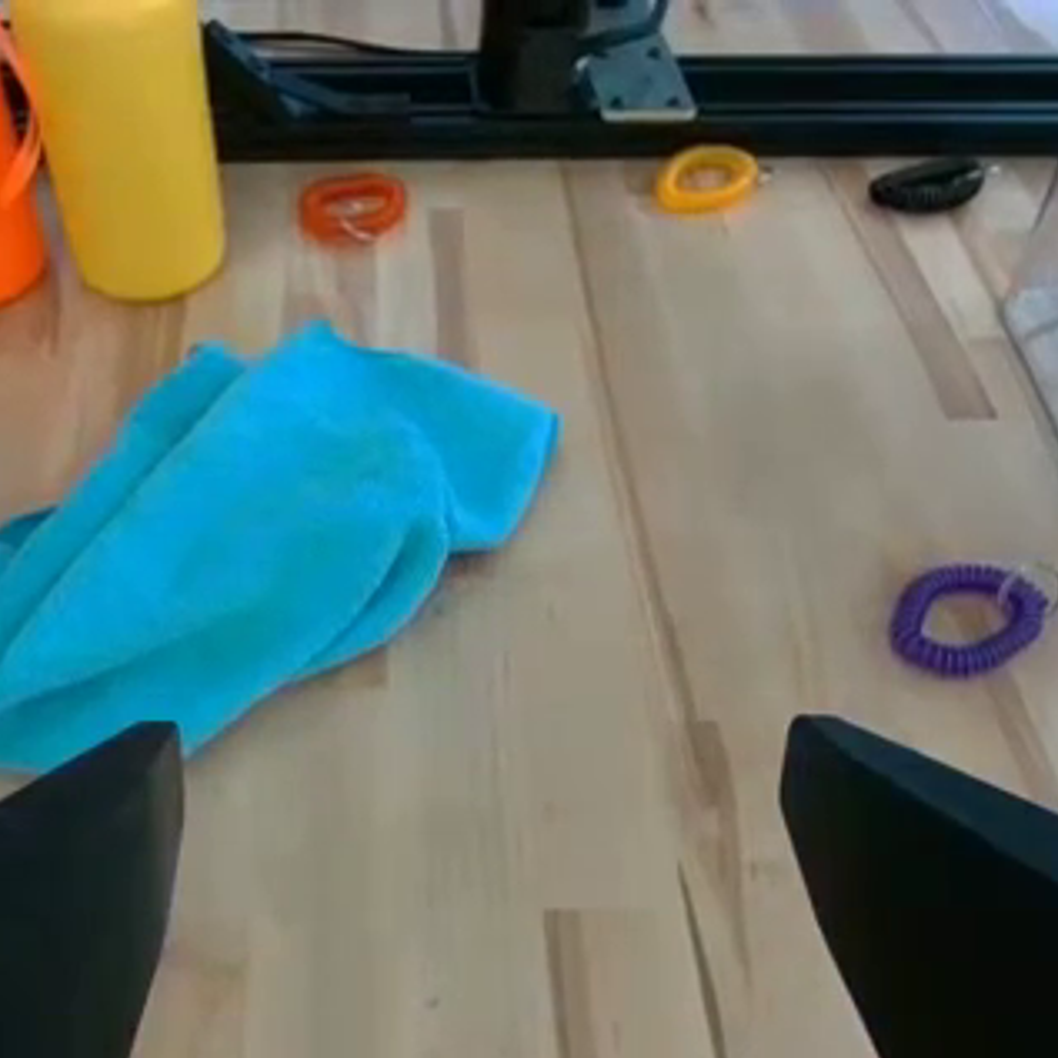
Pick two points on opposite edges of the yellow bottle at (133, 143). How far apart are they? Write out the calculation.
Real size: about 6.9 cm
Endpoints: (46, 155), (212, 134)
Size in pixels = sqrt((212 - 46)^2 + (155 - 134)^2) = 167 px
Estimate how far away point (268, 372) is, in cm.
41.5
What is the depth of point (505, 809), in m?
0.347
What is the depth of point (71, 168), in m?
0.450
